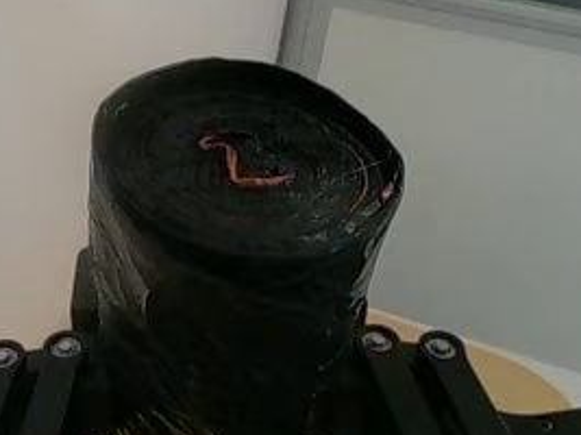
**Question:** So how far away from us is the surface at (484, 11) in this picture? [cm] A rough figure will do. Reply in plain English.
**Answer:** Roughly 77 cm from the viewpoint.

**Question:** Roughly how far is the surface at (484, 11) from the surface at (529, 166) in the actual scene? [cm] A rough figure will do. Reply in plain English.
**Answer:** They're about 15 cm apart.

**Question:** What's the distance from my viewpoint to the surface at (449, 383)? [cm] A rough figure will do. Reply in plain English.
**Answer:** I'd estimate 16 cm.

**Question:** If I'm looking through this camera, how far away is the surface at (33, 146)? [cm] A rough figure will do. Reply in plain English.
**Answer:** I'd estimate 38 cm.

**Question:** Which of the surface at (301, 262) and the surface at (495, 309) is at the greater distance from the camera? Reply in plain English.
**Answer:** The surface at (495, 309), it's more distant.

